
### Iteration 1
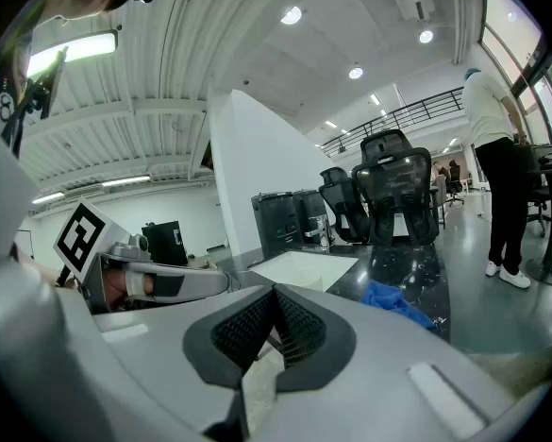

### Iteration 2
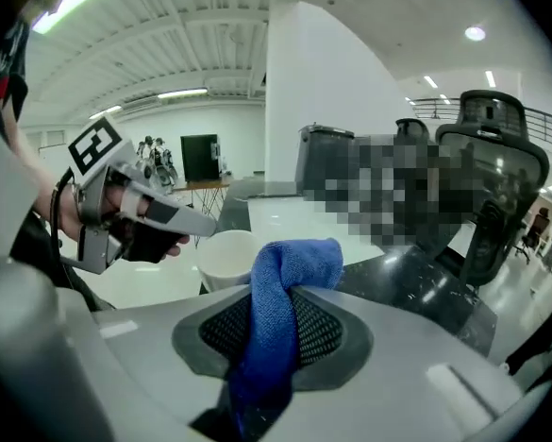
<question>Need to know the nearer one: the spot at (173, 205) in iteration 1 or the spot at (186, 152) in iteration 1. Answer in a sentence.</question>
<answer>The spot at (186, 152) in iteration 1 is closer.</answer>
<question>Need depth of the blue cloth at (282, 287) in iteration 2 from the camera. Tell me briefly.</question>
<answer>Around 10 cm.</answer>
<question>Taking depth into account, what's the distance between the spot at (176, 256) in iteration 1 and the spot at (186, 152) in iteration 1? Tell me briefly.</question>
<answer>Looks like 251 cm.</answer>
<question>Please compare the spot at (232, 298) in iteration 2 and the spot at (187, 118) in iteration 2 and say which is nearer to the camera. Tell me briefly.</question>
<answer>The spot at (232, 298) in iteration 2, I think.</answer>
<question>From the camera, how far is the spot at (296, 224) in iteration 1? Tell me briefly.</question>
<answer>188 cm or so.</answer>
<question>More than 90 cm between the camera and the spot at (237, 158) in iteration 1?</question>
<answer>yes</answer>
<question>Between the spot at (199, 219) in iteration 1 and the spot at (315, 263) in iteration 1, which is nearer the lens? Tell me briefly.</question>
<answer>Should be the spot at (315, 263) in iteration 1.</answer>
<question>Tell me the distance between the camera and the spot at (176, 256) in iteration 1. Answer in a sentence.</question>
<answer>I'd estimate 129 cm.</answer>
